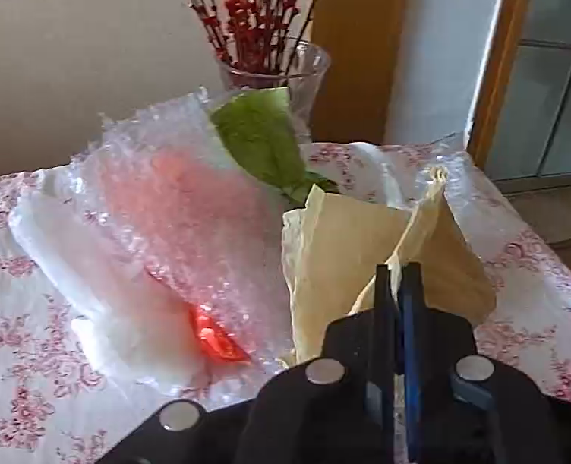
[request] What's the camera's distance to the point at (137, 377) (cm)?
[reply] ~23.0 cm
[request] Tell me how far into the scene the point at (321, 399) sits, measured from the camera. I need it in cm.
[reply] ~7.6 cm
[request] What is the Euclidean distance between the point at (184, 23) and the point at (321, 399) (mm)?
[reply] ~761 mm
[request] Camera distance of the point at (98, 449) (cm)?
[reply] ~21.4 cm
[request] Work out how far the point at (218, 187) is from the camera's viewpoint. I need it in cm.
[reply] ~26.2 cm
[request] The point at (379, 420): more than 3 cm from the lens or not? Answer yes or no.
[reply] yes
